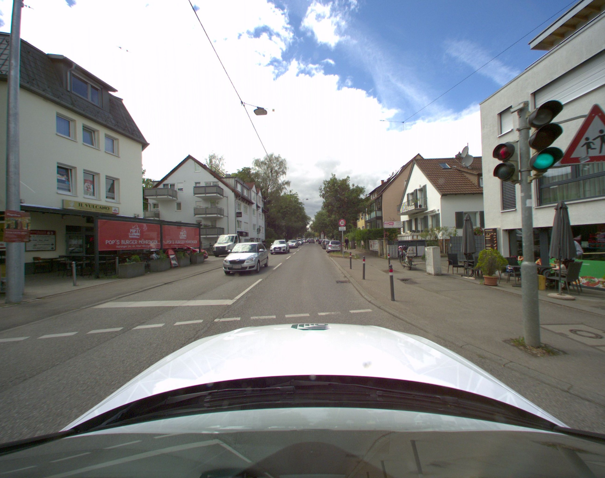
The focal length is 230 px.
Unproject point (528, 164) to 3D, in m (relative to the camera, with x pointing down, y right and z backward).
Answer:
(-0.95, 2.93, -2.99)

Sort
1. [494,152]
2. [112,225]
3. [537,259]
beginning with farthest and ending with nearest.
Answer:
1. [112,225]
2. [537,259]
3. [494,152]

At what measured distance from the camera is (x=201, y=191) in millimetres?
28548

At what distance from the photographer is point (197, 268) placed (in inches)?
514

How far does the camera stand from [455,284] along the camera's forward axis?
7254mm

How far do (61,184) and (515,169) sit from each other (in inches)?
775

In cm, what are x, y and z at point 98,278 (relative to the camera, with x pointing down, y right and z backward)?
(173, -899, -976)

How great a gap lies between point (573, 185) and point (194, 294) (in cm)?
1326

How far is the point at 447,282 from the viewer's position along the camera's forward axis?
768 centimetres

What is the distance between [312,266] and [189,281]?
6247 mm

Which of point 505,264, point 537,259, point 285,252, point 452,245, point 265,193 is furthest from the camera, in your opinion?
point 265,193

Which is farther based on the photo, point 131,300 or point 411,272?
point 411,272

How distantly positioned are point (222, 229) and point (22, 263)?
948 inches

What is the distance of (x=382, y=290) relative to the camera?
6481 mm

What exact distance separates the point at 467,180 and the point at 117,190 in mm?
26955

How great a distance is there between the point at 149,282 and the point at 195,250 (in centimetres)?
854

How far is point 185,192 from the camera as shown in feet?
102

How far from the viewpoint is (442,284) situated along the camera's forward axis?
7.38 metres

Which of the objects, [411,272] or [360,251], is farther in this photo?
[360,251]

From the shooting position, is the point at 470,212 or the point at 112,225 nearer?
the point at 112,225

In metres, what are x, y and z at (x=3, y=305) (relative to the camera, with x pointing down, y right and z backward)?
(1.72, -7.79, -5.83)

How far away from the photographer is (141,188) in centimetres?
1763

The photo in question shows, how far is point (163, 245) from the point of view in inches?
527
